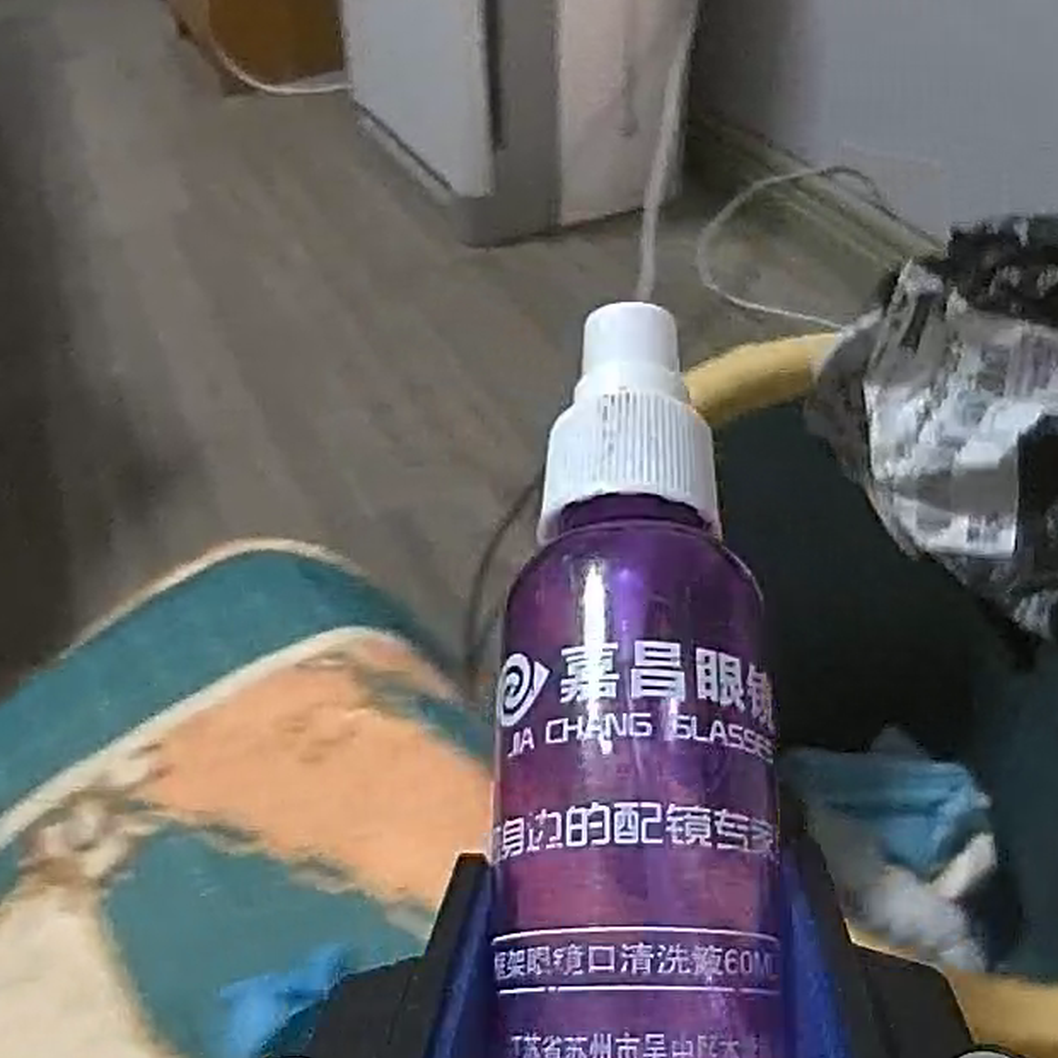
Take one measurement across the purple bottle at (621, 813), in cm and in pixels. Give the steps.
Real span ≈ 2.9 cm
Edges: (495, 813), (773, 813)
Span in the image = 773 - 495 = 278 px
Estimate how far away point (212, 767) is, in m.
0.262
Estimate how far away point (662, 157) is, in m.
0.784
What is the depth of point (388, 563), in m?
0.652
